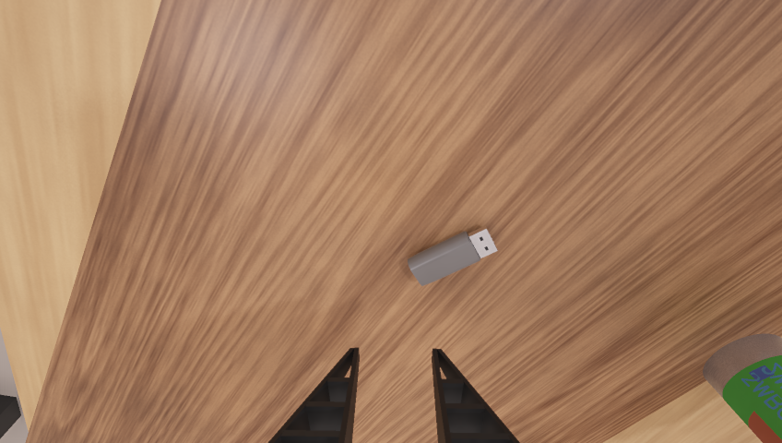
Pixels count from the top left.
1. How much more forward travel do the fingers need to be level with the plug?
46 millimeters
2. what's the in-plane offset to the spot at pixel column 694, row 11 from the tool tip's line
104 millimeters right, 108 millimeters up
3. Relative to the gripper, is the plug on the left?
no
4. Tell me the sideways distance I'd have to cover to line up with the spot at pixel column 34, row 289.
182 millimeters left
